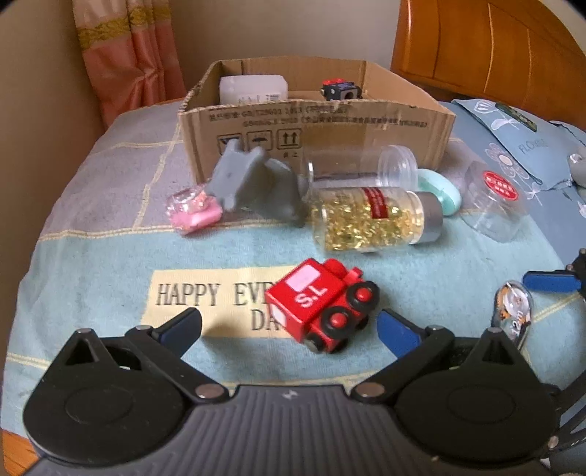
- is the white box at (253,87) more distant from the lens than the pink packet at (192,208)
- Yes
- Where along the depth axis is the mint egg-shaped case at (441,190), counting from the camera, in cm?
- 21.7 centimeters
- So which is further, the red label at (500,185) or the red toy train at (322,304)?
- The red label
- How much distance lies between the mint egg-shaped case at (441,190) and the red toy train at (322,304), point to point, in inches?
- 6.6 inches
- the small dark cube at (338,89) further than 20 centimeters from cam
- Yes
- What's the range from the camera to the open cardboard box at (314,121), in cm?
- 20.2 centimeters
